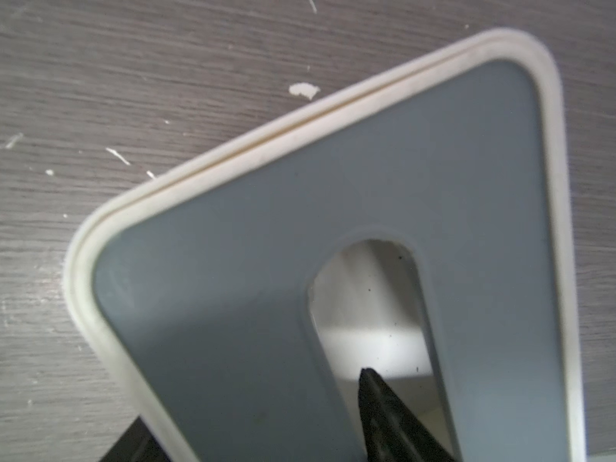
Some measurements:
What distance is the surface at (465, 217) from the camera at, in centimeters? 7.2 centimeters.
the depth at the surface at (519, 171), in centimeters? 7.3 centimeters.
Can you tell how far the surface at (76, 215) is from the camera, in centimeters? 9.2 centimeters.
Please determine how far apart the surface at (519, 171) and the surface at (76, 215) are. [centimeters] 14.6 centimeters.
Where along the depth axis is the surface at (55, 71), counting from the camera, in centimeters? 8.1 centimeters.
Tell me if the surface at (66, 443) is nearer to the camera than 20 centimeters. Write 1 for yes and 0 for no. 1
